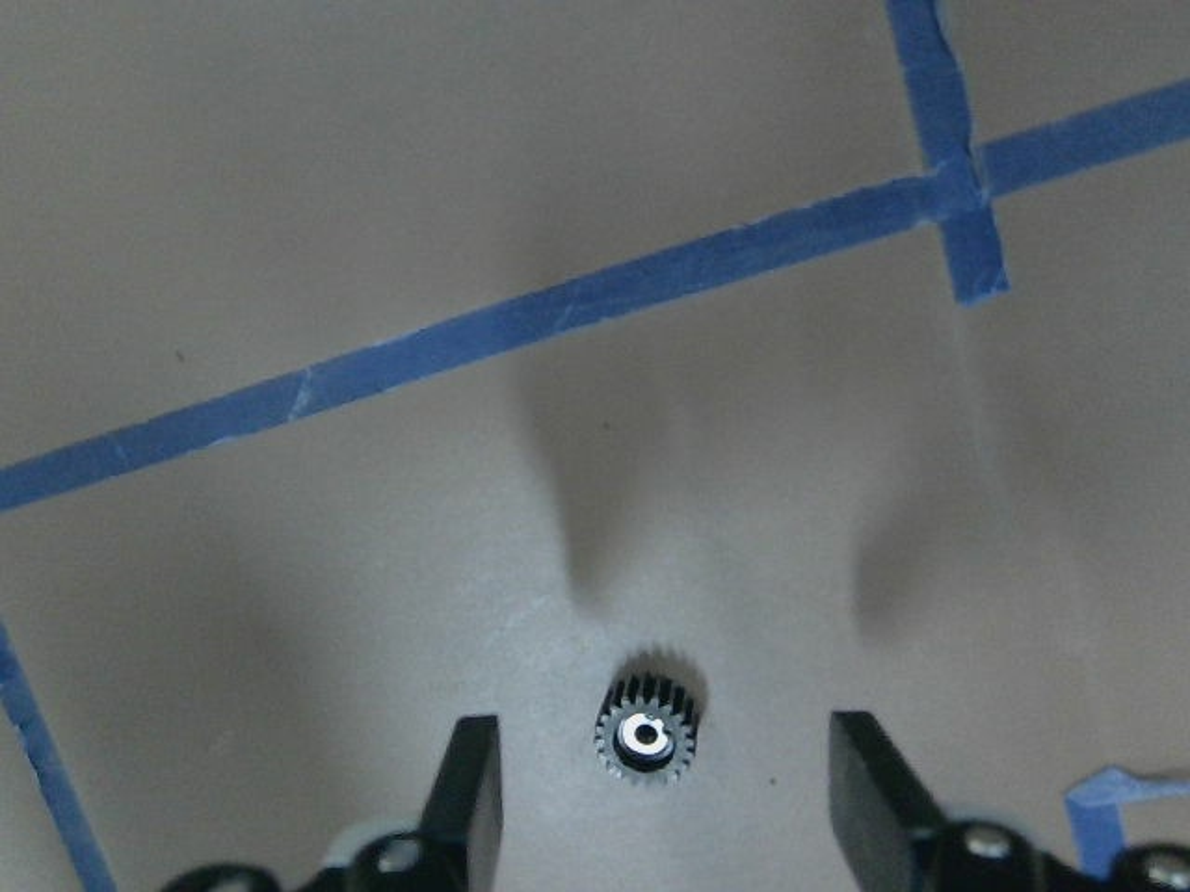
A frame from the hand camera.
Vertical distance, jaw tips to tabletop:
0.029 meters
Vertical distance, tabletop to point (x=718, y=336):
0.000 meters
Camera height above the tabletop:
0.175 meters
